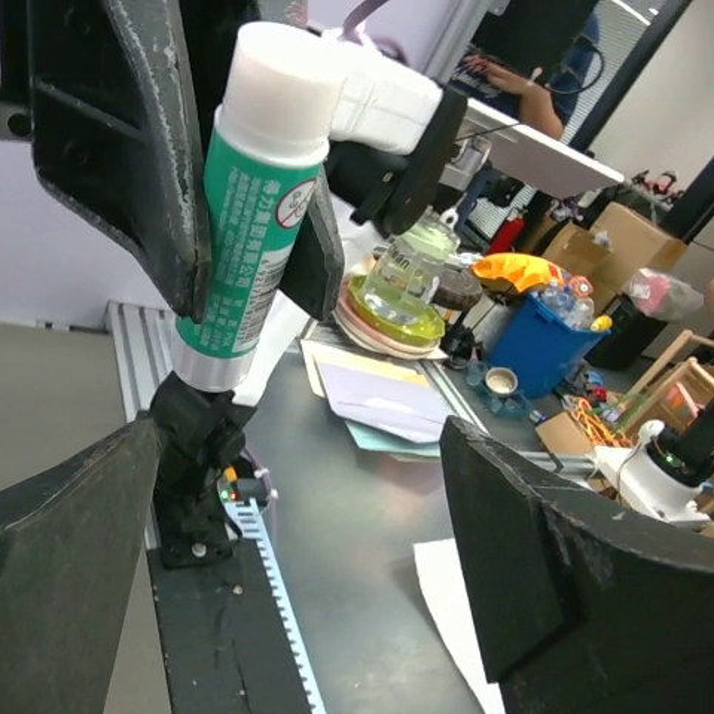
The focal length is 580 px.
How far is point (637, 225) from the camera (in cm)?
381.7
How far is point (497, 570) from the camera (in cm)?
10.3
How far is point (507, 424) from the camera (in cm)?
275.9
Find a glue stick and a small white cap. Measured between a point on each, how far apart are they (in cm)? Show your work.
Glue stick: pixel (269, 148), depth ≈ 8.9 cm
Small white cap: pixel (286, 81), depth ≈ 8.2 cm
Offset across the image ≈ 0.8 cm
Depth offset = 8.9 − 8.2 = 0.7 cm
Straight-line distance = √(offset across the image² + depth offset²) = √(0.8² + 0.7²) = 1.1 cm
